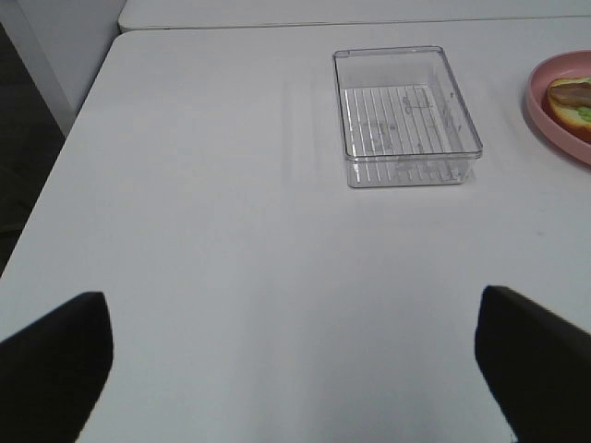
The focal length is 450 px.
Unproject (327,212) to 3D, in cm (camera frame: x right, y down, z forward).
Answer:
(3.4, 1.2, 46.1)

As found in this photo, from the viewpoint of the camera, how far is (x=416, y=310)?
1.270 feet

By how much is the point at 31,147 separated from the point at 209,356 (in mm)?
1538

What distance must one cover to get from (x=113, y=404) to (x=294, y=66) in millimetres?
461

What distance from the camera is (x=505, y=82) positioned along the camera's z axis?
58.9cm

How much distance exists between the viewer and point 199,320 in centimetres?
38.8

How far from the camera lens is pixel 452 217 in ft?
1.481

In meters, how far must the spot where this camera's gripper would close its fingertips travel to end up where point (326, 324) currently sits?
0.271

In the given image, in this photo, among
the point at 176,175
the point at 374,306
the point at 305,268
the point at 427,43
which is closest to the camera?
the point at 374,306

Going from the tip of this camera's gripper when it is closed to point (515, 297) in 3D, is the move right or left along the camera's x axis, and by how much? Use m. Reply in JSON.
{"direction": "right", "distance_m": 0.053}

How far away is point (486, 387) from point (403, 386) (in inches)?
2.42

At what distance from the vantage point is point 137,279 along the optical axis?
1.367ft

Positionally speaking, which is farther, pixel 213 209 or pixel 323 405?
pixel 213 209

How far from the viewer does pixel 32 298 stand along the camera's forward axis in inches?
16.07

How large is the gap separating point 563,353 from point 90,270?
415 mm

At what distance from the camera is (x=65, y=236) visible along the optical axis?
1.482ft

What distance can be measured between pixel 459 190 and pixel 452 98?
11.1 cm

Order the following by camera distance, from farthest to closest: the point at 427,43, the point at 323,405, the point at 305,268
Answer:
the point at 427,43 > the point at 305,268 > the point at 323,405

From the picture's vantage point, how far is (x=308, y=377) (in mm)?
353

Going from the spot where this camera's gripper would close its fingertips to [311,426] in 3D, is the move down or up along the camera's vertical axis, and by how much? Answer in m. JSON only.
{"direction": "down", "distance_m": 0.131}

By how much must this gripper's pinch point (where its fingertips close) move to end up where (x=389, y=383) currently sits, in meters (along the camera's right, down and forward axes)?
(0.073, 0.107, 0.228)

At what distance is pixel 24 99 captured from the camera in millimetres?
1793

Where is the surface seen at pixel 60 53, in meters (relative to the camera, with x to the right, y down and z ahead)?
(-0.280, -0.178, 0.554)

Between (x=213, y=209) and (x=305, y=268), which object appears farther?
(x=213, y=209)

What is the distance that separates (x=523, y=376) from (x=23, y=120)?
1952mm

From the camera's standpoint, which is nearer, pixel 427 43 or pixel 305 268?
pixel 305 268

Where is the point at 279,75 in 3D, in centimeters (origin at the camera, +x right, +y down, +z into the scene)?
(-1.9, -17.1, 61.8)
